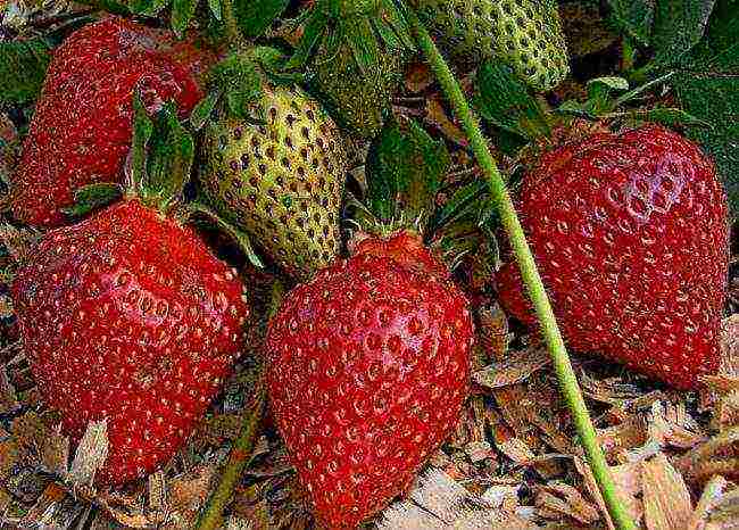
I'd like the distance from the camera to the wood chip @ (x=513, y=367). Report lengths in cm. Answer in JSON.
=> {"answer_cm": 25.9}
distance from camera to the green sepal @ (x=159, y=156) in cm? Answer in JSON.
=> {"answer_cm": 25.2}
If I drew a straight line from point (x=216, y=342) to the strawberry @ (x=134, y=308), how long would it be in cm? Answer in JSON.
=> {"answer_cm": 1.4}
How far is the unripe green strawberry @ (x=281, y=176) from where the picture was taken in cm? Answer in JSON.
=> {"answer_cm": 24.8}
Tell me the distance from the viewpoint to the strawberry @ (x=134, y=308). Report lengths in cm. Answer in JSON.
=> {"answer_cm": 24.2}
